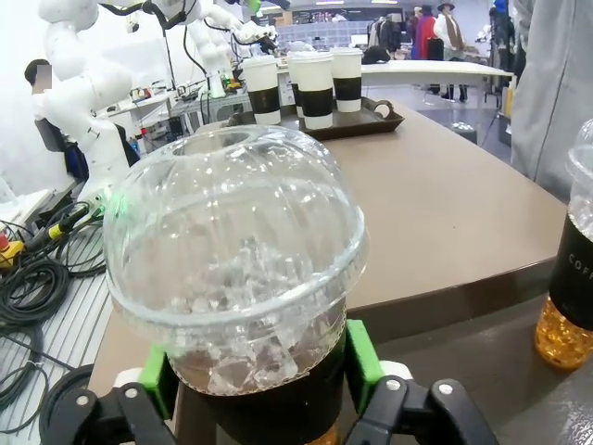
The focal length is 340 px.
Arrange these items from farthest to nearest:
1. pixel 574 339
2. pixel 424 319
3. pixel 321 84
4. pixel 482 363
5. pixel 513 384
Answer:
pixel 321 84 → pixel 424 319 → pixel 482 363 → pixel 513 384 → pixel 574 339

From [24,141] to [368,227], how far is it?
352.7 cm

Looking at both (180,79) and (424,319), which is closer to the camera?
(424,319)

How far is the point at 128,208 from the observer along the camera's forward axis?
0.287 ft

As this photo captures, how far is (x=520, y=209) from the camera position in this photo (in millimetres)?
375

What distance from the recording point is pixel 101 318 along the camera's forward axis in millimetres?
500

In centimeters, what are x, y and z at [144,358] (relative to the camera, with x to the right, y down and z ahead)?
(-13.2, 11.0, 25.4)

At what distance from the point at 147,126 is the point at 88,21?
2.14 meters

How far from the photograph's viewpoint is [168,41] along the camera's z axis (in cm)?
219.5

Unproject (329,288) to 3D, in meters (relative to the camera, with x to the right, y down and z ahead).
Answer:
(0.009, 0.015, 0.088)

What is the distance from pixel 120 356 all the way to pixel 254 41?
8.119 ft

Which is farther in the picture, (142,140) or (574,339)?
(142,140)

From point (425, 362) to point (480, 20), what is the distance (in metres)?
6.61

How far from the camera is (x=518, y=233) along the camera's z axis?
13.14 inches

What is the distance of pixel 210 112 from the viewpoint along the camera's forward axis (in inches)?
90.10

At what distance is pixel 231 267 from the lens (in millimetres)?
83

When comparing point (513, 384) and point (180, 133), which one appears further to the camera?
point (180, 133)

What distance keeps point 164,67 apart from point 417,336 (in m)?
2.65

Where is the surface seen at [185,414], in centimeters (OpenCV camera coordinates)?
(-7.0, 11.6, 18.2)

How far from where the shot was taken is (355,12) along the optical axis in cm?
547.0

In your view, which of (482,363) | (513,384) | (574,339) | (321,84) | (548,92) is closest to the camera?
(574,339)

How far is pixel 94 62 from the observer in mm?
658

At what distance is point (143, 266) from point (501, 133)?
3.82m
